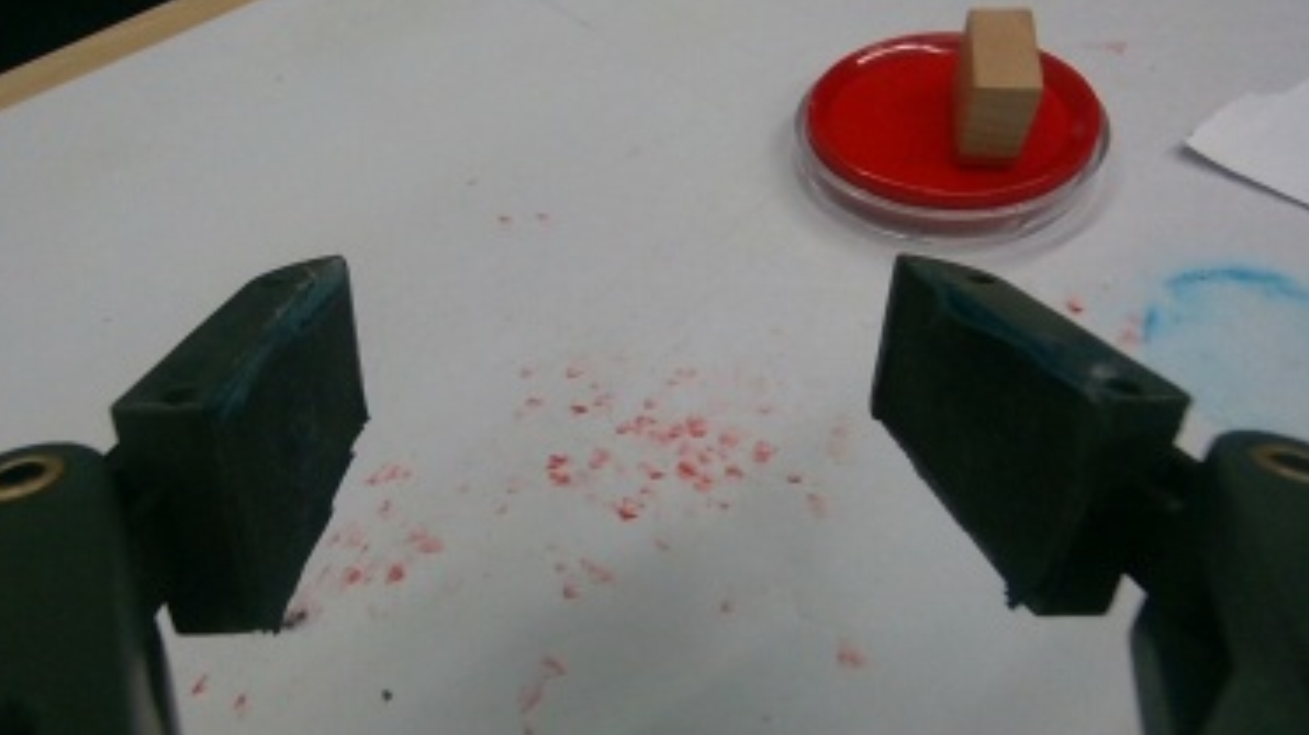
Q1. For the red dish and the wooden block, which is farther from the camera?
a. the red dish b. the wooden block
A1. a

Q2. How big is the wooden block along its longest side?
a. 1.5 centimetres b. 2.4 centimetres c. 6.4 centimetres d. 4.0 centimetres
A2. d

